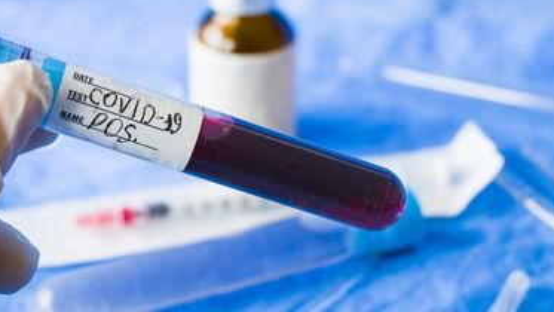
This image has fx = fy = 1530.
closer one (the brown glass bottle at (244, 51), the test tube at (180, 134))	The test tube.
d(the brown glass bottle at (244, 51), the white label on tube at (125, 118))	11.5 cm.
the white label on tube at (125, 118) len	3.2 cm.
